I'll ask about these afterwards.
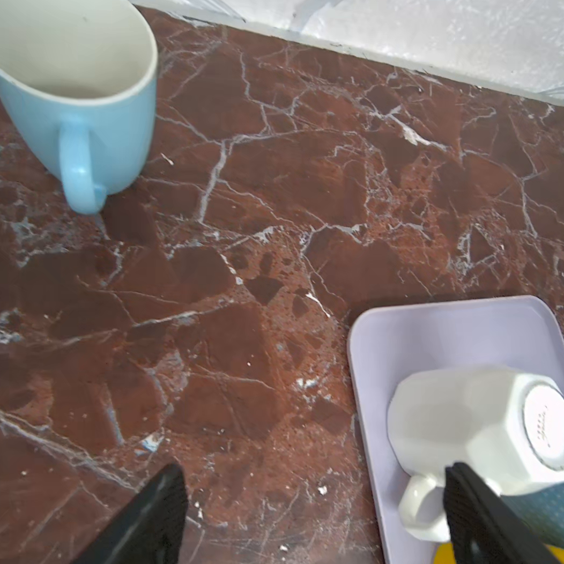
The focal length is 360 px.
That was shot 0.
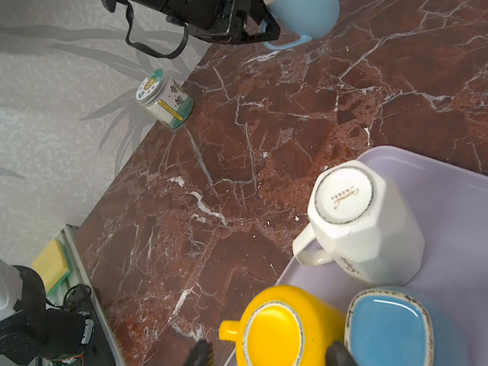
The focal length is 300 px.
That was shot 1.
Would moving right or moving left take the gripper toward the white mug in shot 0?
Right.
